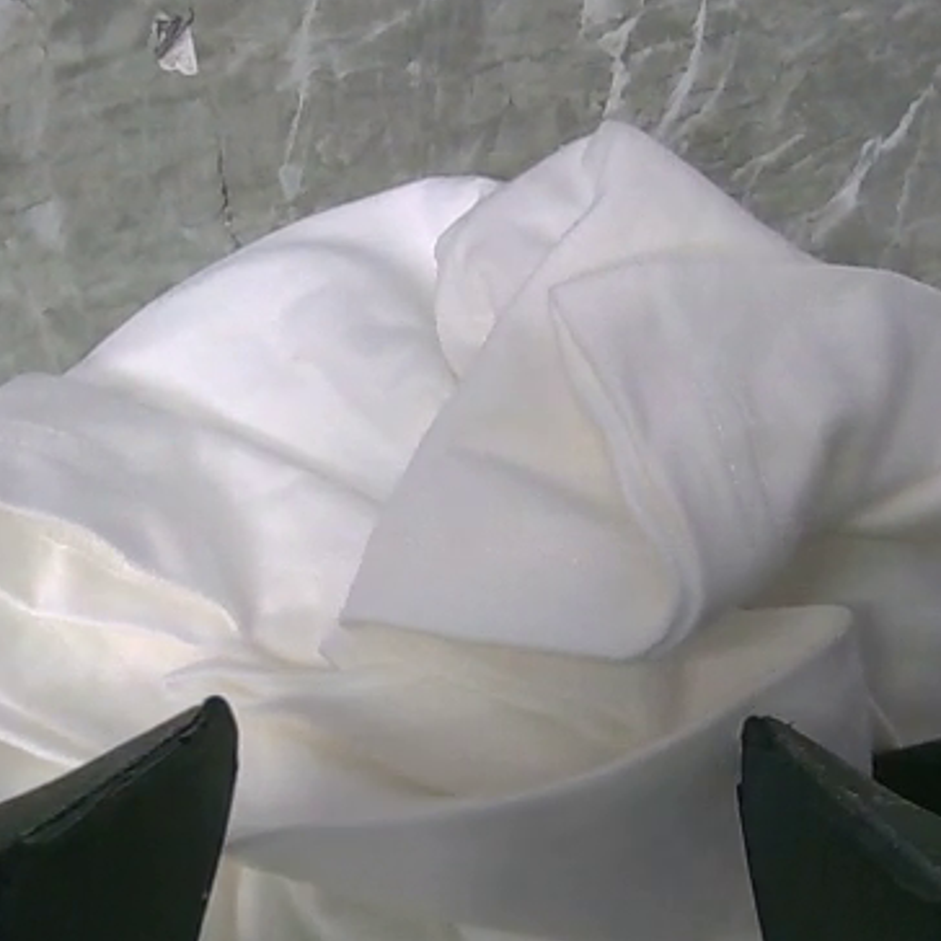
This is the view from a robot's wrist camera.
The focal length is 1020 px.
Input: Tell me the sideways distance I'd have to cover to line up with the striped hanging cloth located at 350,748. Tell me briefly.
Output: No striped hanging cloth in view, so I can't say.
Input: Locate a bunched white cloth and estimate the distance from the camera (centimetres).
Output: 554,456, 16.5 cm
